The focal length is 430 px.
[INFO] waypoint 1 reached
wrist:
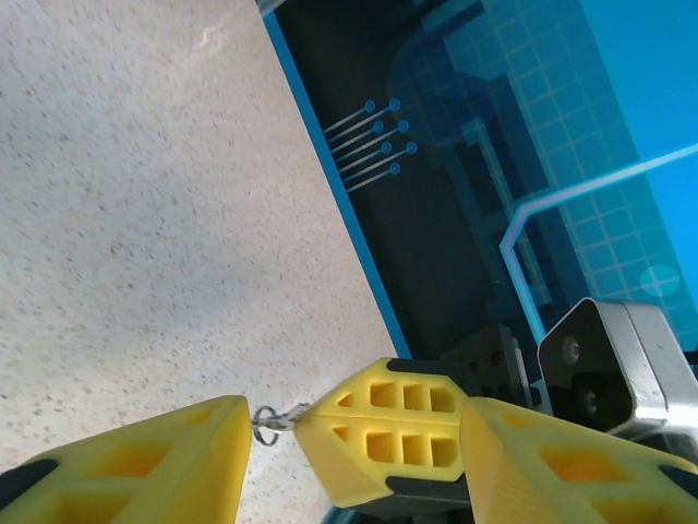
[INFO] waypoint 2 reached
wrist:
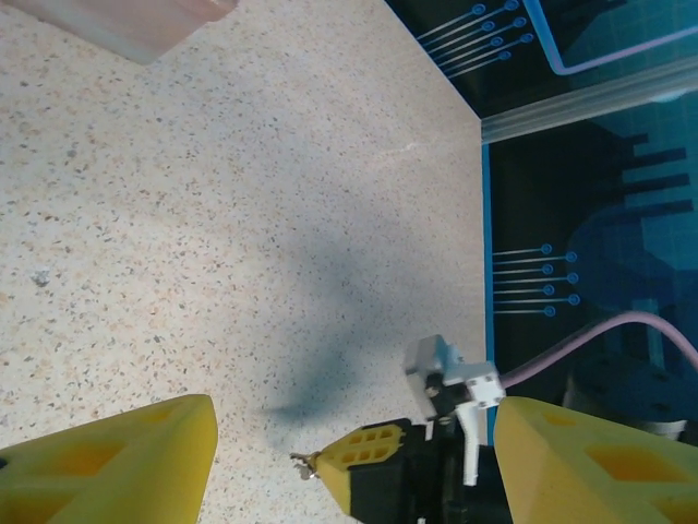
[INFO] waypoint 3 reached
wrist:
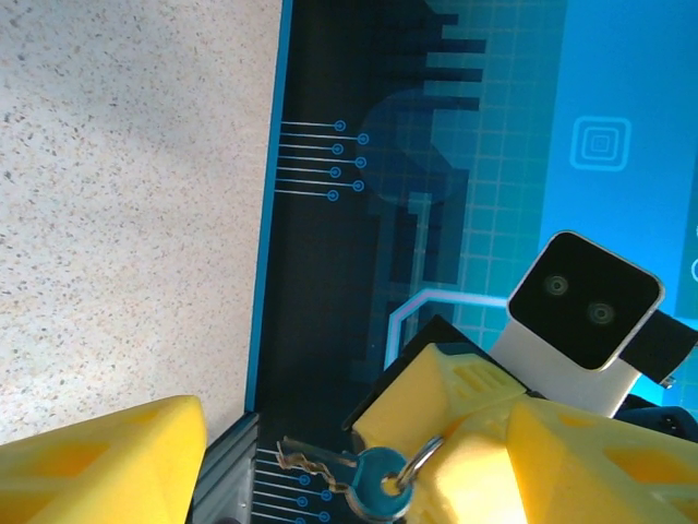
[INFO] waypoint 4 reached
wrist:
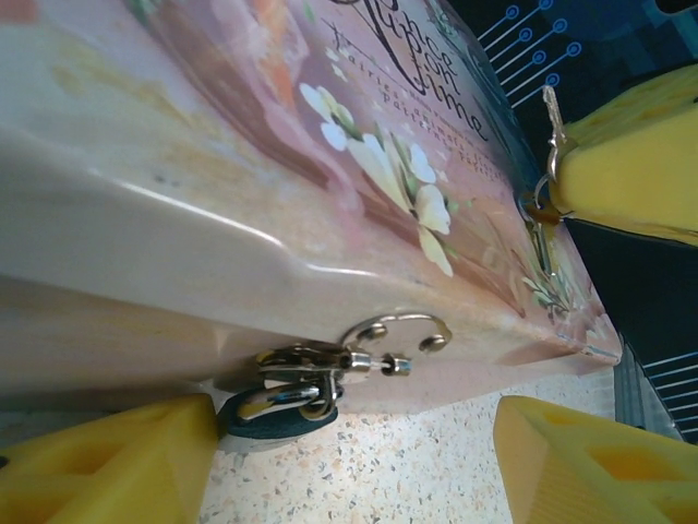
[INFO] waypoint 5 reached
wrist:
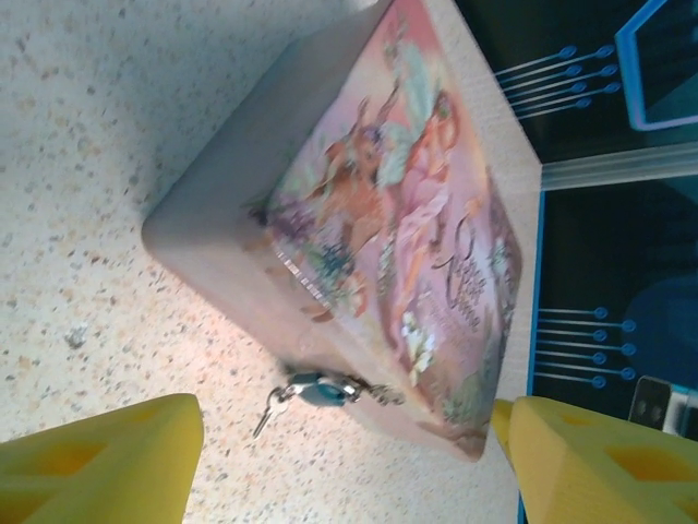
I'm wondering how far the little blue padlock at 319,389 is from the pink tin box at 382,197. 11.3 centimeters
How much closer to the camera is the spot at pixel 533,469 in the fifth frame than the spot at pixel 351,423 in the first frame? 7.2 centimeters
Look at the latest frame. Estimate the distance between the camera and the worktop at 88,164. 17.5 centimeters
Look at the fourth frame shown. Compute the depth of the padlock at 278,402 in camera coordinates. 8.4 centimeters
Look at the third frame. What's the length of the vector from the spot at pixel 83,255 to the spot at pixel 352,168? 44.1 centimeters
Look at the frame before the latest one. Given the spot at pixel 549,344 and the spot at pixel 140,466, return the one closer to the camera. the spot at pixel 140,466
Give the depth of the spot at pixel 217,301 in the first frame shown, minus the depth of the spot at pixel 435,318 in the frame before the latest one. 34.3 centimeters
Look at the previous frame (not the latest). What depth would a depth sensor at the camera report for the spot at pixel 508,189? 12.6 centimeters
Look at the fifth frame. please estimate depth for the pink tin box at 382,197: 19.2 centimeters
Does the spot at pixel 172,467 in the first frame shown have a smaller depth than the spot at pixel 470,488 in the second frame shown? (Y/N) Y
